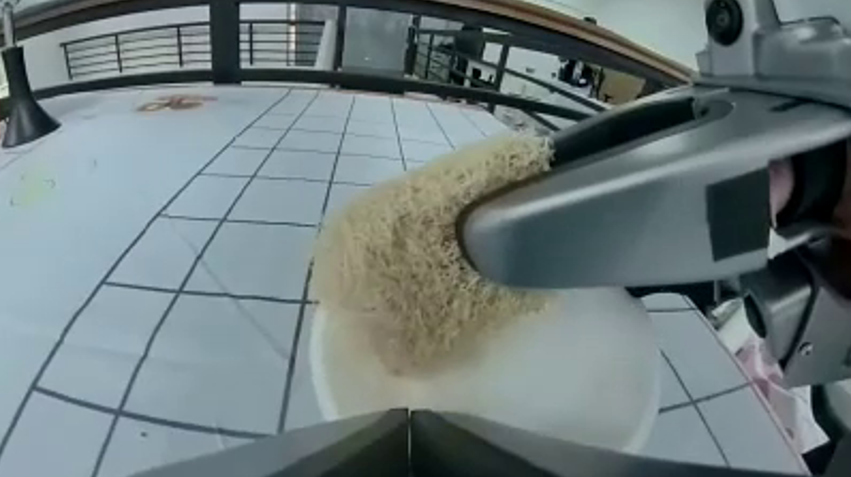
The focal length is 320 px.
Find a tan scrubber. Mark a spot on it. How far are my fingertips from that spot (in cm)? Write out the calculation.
Where the fingertips would meet: at (427, 401), depth ≈ 11.0 cm
Tan scrubber: at (394, 277), depth ≈ 9.6 cm
Forward = object depth - fingertip depth = 9.6 - 11.0 = -1.4 cm
Right of the fingertips ≈ -1.1 cm
Down from the fingertips ≈ -4.6 cm
Distance = sqrt(forward^2 + right^2 + down^2) = sqrt((-1.4)^2 + (-1.1)^2 + (-4.6)^2) = 4.9 cm
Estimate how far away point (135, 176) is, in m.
0.23
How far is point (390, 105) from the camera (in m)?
0.53
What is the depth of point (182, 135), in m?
0.32
